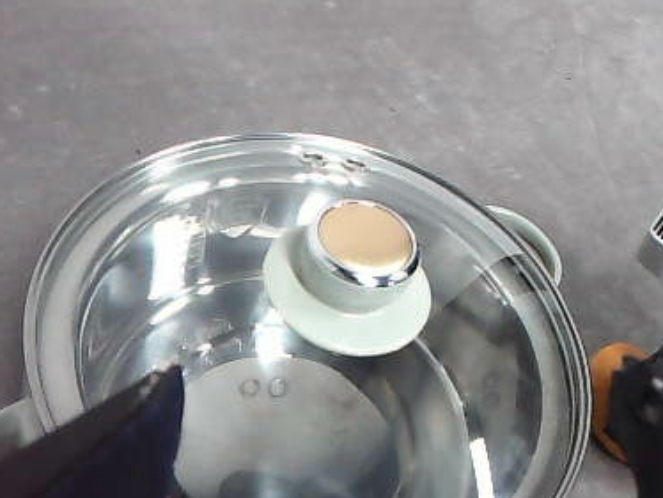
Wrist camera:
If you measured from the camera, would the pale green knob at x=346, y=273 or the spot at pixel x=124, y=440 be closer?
That's the spot at pixel x=124, y=440.

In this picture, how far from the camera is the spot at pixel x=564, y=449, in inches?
That's 13.3 inches.

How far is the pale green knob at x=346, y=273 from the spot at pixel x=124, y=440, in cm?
They're about 19.4 centimetres apart.

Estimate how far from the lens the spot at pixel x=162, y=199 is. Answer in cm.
Somewhere near 38.4 centimetres.

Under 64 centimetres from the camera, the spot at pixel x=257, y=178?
yes

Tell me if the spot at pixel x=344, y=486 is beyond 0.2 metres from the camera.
yes

